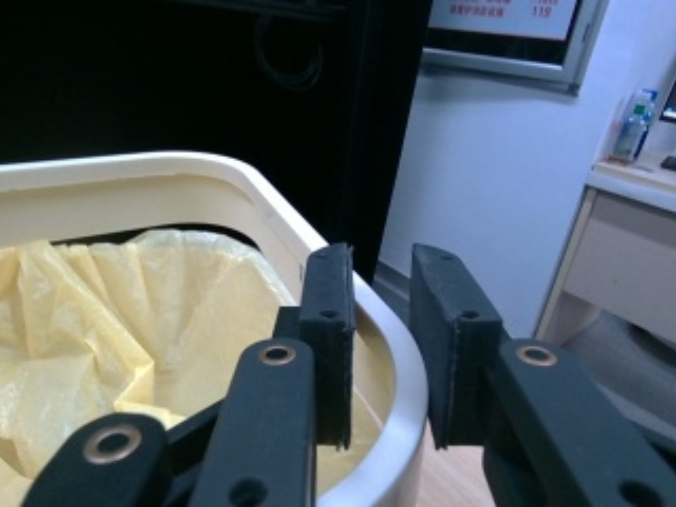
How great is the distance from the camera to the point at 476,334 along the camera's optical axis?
7.4 centimetres

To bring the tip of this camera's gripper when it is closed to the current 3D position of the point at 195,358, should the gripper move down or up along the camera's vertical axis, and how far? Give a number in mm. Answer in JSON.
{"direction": "down", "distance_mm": 38}

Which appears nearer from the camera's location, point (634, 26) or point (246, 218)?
point (246, 218)

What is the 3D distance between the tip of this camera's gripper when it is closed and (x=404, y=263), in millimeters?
1869

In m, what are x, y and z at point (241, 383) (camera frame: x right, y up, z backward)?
(-0.013, -0.018, -0.064)

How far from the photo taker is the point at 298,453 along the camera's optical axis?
0.052 metres

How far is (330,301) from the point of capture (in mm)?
83

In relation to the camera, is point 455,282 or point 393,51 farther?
point 393,51

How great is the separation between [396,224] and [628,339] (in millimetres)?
1042

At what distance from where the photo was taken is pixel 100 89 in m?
1.147

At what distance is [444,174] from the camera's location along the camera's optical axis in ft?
5.585

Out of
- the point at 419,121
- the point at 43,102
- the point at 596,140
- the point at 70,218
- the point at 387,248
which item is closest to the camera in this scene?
the point at 70,218

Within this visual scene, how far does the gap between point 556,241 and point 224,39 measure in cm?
116.8

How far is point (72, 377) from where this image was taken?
0.172 meters

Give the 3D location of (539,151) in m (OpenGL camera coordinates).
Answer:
(0.624, 0.317, -1.411)

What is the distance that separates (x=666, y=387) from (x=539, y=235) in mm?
726

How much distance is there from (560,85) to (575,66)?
65 millimetres

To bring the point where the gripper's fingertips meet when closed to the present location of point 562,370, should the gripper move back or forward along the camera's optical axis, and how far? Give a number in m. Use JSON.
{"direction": "back", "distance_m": 0.047}

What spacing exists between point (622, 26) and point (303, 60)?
91.3cm

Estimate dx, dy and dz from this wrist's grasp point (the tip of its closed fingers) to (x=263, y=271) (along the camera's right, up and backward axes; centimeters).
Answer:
(-4.1, -0.1, -8.0)

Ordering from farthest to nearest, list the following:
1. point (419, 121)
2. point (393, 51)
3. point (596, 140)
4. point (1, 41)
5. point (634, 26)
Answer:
point (419, 121) → point (393, 51) → point (596, 140) → point (634, 26) → point (1, 41)

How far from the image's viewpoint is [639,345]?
1796mm

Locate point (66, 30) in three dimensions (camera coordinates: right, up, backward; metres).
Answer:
(-0.618, 0.508, -1.041)

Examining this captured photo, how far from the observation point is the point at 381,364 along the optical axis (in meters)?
0.095

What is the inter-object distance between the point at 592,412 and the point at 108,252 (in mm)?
187

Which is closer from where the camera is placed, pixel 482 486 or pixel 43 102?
pixel 482 486

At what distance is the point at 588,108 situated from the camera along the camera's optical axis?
1285 mm
